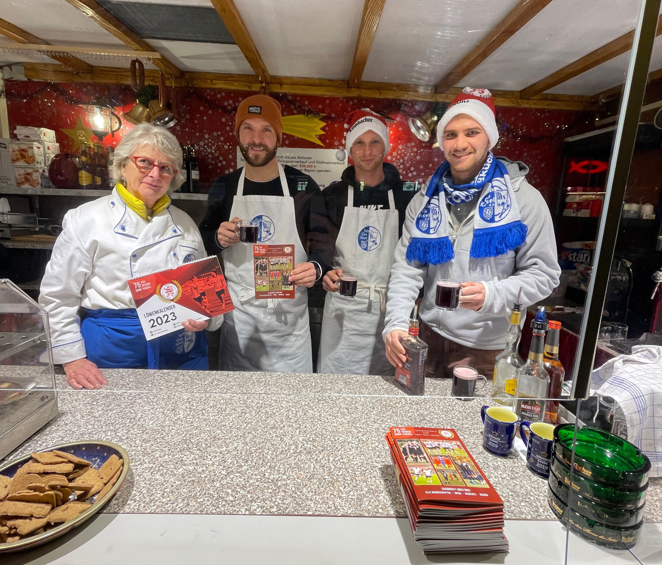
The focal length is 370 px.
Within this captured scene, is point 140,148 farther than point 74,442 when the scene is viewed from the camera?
Yes

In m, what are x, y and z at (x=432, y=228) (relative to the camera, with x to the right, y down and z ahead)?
(0.38, -0.20, 1.40)

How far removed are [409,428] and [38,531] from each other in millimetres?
794

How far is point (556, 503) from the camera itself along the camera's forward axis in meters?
0.82

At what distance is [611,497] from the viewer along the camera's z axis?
721 mm

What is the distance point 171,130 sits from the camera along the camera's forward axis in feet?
4.27

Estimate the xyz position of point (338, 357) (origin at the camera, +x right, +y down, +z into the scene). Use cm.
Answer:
(3, 31, 157)

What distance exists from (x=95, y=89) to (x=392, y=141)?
105cm

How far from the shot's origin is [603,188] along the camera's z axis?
2.46 feet

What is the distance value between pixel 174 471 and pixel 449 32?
1.53m

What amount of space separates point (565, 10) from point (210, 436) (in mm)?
1650

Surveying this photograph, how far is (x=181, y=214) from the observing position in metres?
1.38

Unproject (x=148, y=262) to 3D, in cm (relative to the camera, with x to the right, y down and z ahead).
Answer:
(-65, -7, 133)

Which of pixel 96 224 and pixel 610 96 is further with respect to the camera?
pixel 96 224

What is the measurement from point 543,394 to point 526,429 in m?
0.15

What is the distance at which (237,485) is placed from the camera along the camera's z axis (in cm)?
85

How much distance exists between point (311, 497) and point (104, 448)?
1.63ft

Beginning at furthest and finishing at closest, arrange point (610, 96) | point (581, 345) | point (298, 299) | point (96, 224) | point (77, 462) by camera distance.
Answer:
point (298, 299)
point (96, 224)
point (610, 96)
point (77, 462)
point (581, 345)

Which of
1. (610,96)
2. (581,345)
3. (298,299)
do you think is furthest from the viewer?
(298,299)

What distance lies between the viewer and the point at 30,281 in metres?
1.32

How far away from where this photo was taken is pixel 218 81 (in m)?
1.29

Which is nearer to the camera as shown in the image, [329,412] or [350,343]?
[329,412]

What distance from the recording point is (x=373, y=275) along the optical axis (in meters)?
1.51
